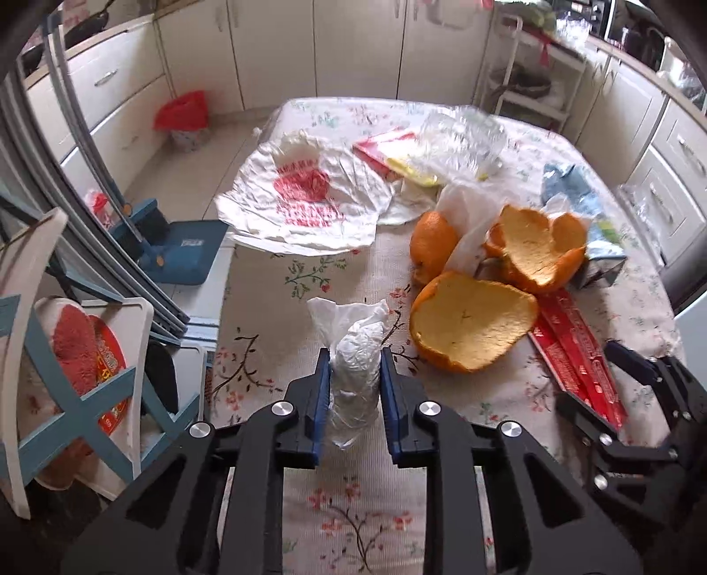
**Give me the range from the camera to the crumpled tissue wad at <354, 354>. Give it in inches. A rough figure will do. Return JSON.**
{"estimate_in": 4}

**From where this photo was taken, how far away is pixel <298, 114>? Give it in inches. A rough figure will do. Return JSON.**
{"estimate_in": 11}

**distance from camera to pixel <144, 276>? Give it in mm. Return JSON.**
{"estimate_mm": 424}

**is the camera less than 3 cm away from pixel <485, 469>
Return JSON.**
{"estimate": false}

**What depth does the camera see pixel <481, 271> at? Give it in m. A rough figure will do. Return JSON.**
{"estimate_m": 0.17}

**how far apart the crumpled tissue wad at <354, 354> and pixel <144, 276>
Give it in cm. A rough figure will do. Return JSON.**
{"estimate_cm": 52}

